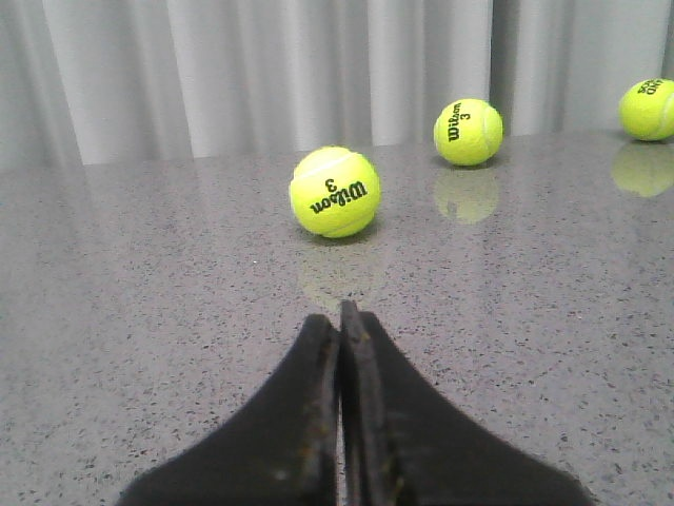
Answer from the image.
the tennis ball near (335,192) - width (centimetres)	6.4
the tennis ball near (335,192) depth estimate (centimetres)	35.5
